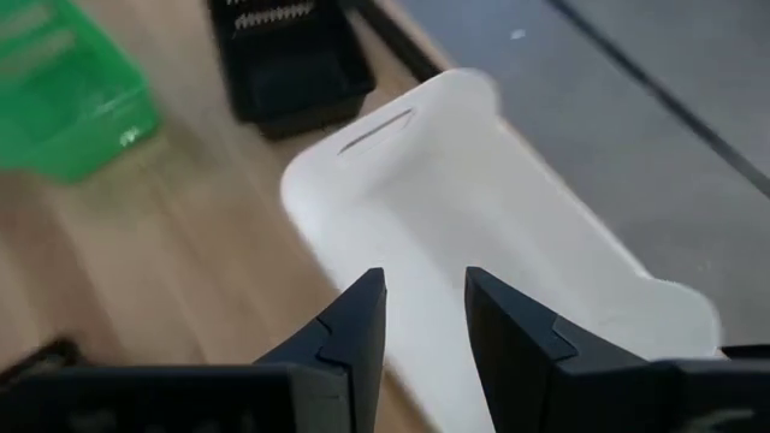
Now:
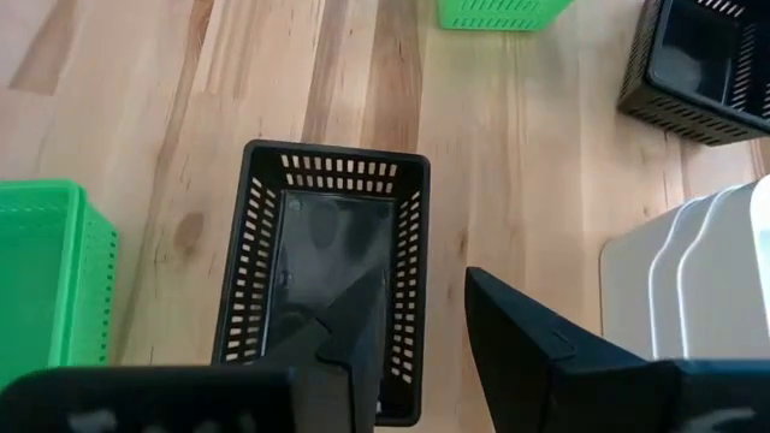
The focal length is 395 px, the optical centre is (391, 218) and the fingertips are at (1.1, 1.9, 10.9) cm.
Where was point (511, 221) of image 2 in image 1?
[234, 299]
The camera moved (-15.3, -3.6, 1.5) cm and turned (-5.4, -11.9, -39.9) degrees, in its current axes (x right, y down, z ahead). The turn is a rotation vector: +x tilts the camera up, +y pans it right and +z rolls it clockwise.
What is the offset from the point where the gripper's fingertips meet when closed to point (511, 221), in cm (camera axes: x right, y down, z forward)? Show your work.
Same point in image 1: (234, 299)
Lens distortion: small
Corrected for the turn = (234, 299) rotated by (5.4, 11.9, 39.9) degrees = (315, 175)
Parallax in x = 315 − 511 = -196 px
Pixels from centre = 315 − 391 = -76 px
Depth = (focal length × move right − pixels from centre × move ahead) / parallax = (395 × (-15.3) − (-76) × 1.5) / (-196) = (-6043.5 − (-114)) / (-196) = -5929.5 / (-196) = 30.3 cm
Right of the camera = (x − centre x) × depth / focal length = (511 − 391) × 30.3 / 395 = 9.2 cm
Down from the camera = (y − centre y) × depth / focal length = (221 − 218) × 30.3 / 395 = 0.2 cm
Offset = (right, down, depth) − fingertips = (9.2, 0.2, 30.3) − (1.1, 1.9, 10.9) = (8.1, -1.7, 19.4) cm
If I closed now, would that point be between the fingertips? no
